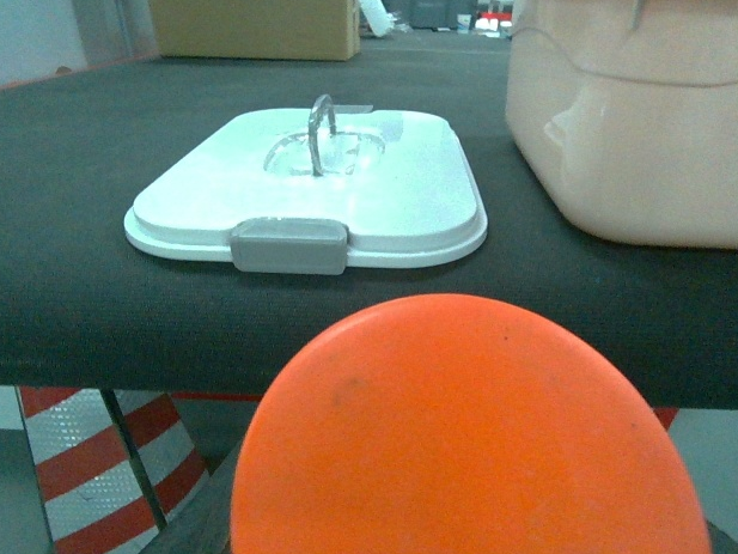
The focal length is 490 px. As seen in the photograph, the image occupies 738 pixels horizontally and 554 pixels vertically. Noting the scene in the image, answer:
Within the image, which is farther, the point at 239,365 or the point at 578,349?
the point at 239,365

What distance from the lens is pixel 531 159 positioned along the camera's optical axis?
39.3cm

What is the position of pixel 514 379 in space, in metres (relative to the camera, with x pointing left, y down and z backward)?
(-0.021, 0.015, -0.070)

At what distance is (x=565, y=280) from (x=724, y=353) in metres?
0.09

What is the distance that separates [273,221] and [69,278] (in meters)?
0.12

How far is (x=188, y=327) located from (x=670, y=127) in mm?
271

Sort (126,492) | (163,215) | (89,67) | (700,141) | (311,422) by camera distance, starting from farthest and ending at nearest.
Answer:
(89,67) > (126,492) > (163,215) > (700,141) > (311,422)

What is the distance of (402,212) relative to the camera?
1.038ft

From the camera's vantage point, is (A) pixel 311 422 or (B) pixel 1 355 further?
(B) pixel 1 355

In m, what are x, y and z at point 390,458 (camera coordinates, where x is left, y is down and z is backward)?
(-0.003, 0.025, -0.066)

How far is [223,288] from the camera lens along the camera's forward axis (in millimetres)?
278

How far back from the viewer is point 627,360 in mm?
262

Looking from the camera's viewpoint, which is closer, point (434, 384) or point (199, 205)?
point (434, 384)

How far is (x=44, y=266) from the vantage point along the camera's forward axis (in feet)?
0.95

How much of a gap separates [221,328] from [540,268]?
0.615ft

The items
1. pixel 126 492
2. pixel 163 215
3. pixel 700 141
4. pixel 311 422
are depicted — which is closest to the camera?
pixel 311 422

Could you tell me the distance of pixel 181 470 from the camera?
818 mm

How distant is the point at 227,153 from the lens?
429 mm

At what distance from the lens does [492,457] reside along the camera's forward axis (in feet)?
0.21

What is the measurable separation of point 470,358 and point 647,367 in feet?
0.79

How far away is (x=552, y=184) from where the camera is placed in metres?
0.33

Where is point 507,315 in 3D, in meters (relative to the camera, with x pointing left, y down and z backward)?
(-0.021, 0.006, -0.075)
